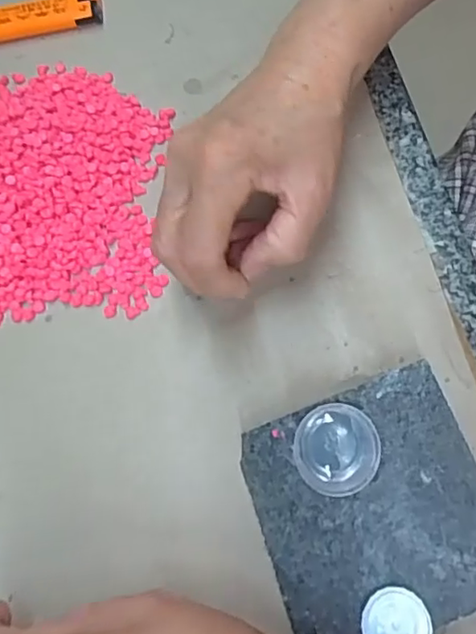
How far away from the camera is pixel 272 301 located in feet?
0.994

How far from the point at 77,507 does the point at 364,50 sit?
0.857ft

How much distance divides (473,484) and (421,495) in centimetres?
2.3

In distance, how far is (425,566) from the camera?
0.812 feet

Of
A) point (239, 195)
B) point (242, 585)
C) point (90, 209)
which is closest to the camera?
point (239, 195)

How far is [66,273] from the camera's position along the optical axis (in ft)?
1.061

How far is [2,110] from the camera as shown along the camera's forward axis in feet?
1.138

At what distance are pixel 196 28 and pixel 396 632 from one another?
0.354 meters

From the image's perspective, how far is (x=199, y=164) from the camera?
235mm

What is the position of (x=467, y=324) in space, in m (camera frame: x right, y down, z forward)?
(0.122, 0.003, 0.293)

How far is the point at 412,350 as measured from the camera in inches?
11.33

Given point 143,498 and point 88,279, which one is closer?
point 143,498

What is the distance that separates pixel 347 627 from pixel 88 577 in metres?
0.116

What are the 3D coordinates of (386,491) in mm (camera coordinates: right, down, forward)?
(66, 74, 257)

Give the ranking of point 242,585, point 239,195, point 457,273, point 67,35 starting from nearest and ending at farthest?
point 239,195
point 242,585
point 457,273
point 67,35

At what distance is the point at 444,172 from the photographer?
1.344 ft

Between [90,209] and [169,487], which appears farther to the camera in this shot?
[90,209]

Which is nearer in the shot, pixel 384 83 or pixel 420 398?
pixel 420 398

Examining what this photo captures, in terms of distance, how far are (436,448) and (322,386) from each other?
0.061 meters

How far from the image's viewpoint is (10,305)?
32.6 cm

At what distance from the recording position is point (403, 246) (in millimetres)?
303

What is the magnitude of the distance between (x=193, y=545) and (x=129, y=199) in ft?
0.605

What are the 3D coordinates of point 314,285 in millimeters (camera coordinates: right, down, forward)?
(42, -18, 301)
